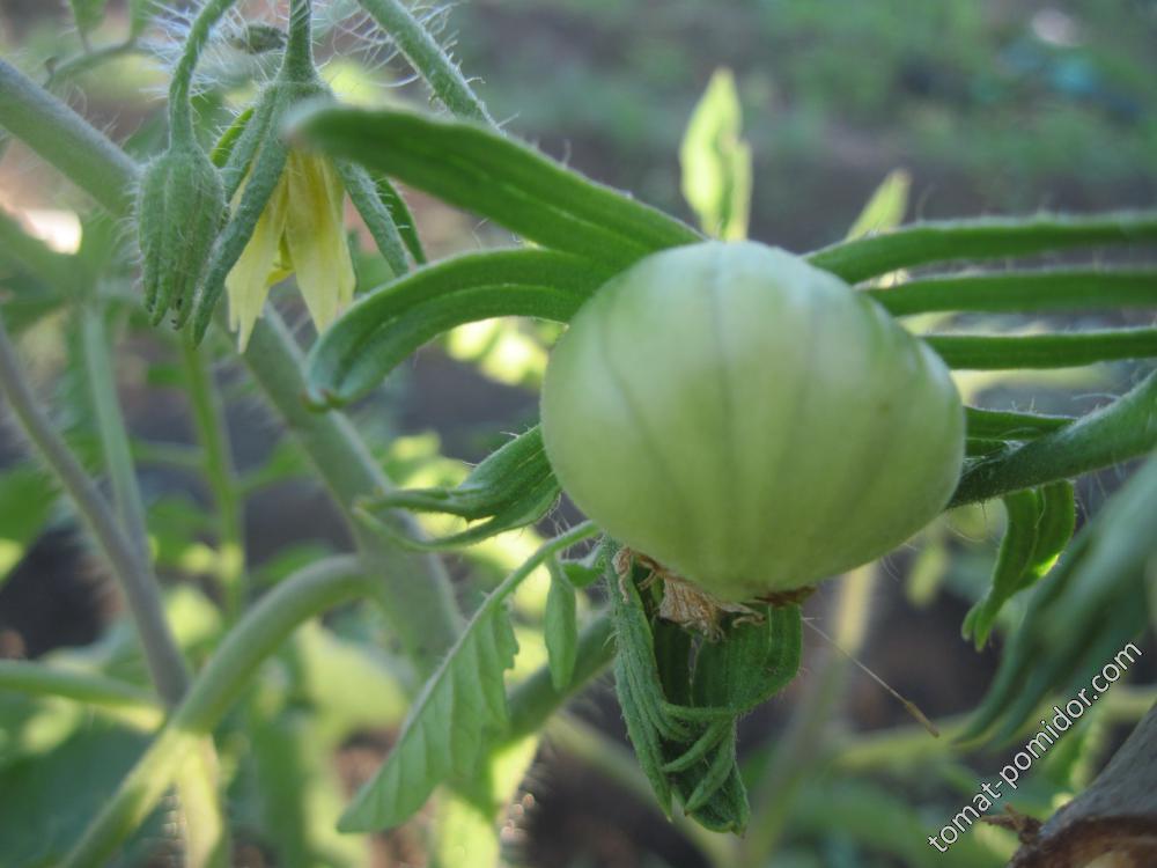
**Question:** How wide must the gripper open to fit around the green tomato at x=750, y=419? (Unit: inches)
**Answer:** The green tomato at x=750, y=419: about 1.1 in.

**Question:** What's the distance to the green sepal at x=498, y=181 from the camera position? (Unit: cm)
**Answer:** Its depth is about 11.5 cm.

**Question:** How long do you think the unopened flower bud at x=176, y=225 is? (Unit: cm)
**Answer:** Maybe 1.5 cm.

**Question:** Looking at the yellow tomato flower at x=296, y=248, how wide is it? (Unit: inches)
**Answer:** About 0.5 in across.

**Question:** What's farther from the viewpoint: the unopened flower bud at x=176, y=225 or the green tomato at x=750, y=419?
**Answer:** The unopened flower bud is more distant.

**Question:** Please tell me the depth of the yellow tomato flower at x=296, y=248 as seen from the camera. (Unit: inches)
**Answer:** Around 6.0 in.

